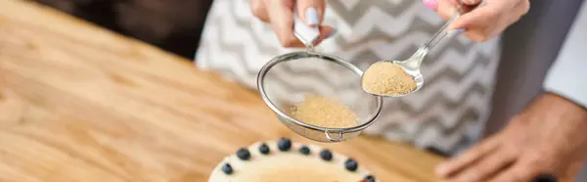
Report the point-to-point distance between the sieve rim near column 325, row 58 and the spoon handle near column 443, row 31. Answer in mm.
About 139 millimeters.
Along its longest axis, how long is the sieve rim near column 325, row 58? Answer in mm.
About 133 millimeters.
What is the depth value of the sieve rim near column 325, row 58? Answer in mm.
About 1053 millimeters.
